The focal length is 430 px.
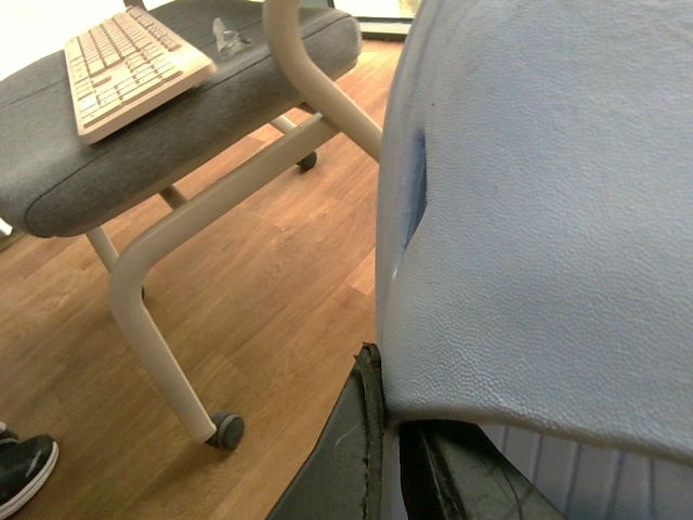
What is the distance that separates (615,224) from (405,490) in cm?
5.6

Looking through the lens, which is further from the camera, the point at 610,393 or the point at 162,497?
the point at 162,497

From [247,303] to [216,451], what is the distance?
0.936ft

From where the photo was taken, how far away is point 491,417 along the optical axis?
0.237ft

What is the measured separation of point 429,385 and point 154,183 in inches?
15.64

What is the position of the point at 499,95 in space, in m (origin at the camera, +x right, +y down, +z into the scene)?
(0.027, -0.029, 0.074)

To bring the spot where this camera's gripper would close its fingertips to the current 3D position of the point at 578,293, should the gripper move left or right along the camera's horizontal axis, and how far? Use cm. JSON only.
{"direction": "right", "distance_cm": 2.5}

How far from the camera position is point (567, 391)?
65mm

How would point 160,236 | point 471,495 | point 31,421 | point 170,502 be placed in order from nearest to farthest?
point 471,495 → point 160,236 → point 170,502 → point 31,421

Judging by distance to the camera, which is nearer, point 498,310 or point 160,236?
point 498,310

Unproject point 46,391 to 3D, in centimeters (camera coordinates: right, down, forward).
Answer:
(-59.4, 25.0, 84.9)

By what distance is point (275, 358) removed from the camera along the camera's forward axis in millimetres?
748

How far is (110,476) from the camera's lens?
683 millimetres

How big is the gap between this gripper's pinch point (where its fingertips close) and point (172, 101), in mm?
368

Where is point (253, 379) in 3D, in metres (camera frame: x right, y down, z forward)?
(-0.155, 0.192, 0.729)

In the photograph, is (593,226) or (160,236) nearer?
(593,226)

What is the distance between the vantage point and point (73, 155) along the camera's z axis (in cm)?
37.5

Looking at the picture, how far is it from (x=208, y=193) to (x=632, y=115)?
1.463 ft

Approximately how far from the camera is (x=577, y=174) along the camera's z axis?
0.211 ft

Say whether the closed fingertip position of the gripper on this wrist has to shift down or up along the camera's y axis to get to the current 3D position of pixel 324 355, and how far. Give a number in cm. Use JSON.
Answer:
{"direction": "down", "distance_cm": 12.9}

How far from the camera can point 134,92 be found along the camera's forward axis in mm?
385

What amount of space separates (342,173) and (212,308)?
44.9 cm

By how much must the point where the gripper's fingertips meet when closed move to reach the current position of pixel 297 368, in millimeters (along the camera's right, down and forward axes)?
(-89, 151, 620)

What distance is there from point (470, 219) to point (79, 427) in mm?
906

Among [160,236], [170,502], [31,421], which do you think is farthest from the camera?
[31,421]

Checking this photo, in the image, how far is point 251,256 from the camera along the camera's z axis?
947 millimetres

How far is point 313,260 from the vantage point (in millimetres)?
886
